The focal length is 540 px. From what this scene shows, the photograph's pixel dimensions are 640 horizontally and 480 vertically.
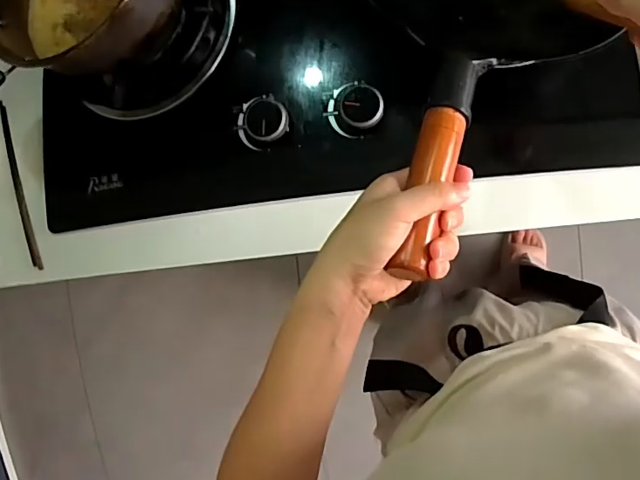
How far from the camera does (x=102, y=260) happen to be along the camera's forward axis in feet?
2.103

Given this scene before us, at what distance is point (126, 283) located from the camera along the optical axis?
1487 millimetres

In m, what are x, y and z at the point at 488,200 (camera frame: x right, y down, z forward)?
(0.186, -0.045, 0.574)

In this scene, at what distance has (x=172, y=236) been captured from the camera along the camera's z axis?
611 mm

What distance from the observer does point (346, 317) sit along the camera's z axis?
0.371m

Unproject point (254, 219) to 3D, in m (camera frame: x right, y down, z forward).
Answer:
(-0.071, -0.022, 0.579)

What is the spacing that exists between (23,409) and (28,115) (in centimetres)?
133.8

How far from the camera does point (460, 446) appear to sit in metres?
0.263

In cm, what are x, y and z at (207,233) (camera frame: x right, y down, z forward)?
(-12.5, -0.8, 58.7)

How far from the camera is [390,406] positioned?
1.594ft

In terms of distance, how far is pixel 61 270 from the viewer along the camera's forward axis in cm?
65.4

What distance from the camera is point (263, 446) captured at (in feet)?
1.189

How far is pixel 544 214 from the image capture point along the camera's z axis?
56.7 cm
